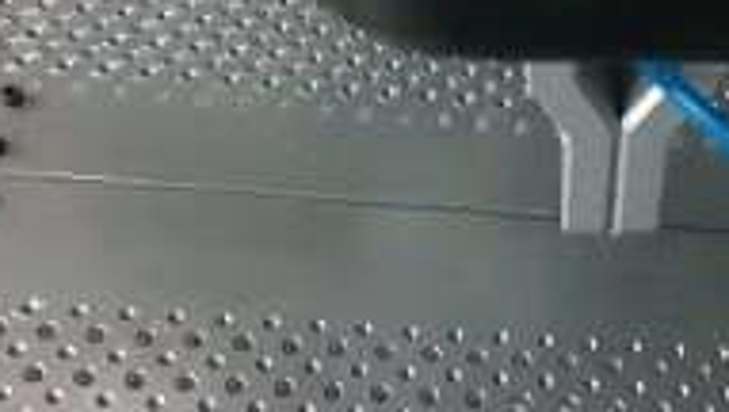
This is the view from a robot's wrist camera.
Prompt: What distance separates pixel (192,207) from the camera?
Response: 55 cm

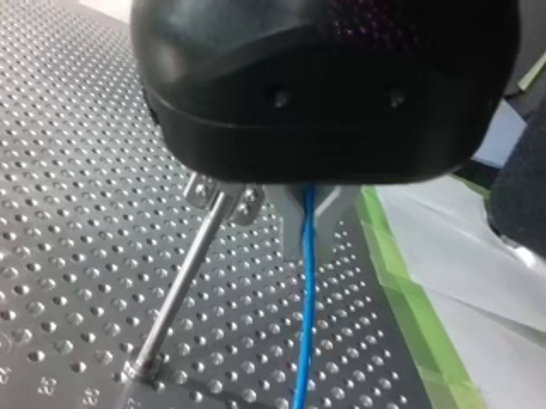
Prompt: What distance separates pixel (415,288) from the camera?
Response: 48 cm

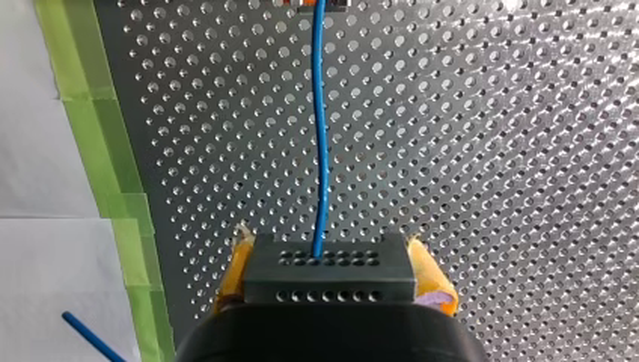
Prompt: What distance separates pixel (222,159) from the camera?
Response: 43 cm

